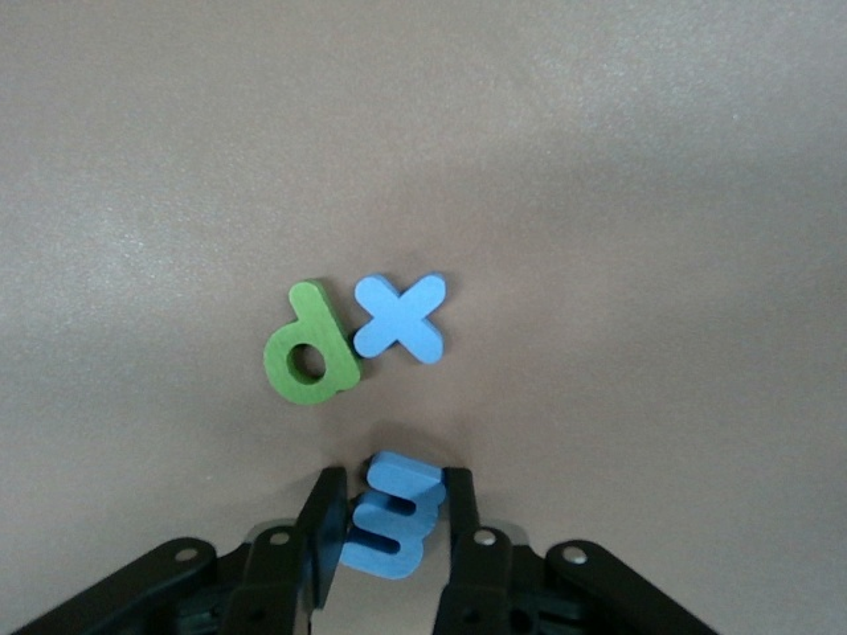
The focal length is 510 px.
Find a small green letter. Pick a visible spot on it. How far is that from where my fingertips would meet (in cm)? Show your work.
Where the fingertips would meet: pixel (395, 517), depth: about 16.4 cm
Small green letter: pixel (315, 327), depth: about 13.8 cm
Forward = object depth - fingertip depth = 13.8 - 16.4 = -2.6 cm
Right of the fingertips: about -2.0 cm
Down from the fingertips: about -6.1 cm
Straight-line distance = sqrt(forward^2 + right^2 + down^2) = sqrt((-2.6)^2 + (-2.0)^2 + (-6.1)^2) = 6.9 cm
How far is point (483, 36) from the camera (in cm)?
13.1
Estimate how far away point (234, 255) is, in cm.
14.2
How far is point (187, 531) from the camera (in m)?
0.158
